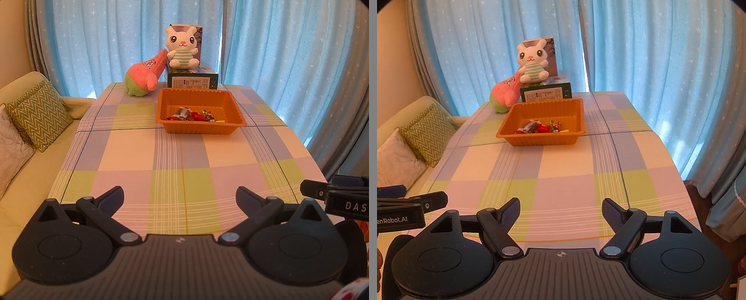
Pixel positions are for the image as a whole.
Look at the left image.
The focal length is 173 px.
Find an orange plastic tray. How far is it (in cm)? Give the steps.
Pixel: (233, 101)
Endpoints: (156, 109), (241, 112)
Apparent span = √((241 - 156)² + (112 - 109)²) = 85 px
Physical span ≈ 27.1 cm
Distance = focal length × physical span / apparent span = 173 × 27.1 / 85 = 55.2 cm
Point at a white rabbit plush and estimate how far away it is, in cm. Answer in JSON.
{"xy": [182, 47], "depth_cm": 58.2}
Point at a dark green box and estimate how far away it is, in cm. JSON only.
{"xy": [192, 79], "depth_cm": 63.7}
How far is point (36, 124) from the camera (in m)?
0.815
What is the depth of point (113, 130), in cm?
53.3
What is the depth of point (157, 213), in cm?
33.8
